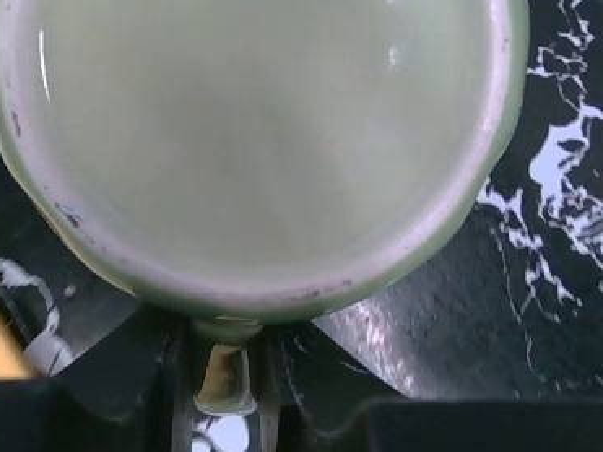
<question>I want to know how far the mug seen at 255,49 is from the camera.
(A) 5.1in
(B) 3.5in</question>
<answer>B</answer>
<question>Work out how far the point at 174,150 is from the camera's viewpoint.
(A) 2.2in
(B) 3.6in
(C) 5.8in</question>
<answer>B</answer>
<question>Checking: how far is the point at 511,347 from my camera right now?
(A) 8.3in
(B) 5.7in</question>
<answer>A</answer>
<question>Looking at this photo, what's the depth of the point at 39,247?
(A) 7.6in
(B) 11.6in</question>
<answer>A</answer>
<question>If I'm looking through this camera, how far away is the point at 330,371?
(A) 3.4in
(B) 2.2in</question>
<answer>A</answer>
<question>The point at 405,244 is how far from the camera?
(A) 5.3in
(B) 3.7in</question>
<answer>B</answer>
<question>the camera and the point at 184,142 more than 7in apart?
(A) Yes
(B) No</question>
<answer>B</answer>
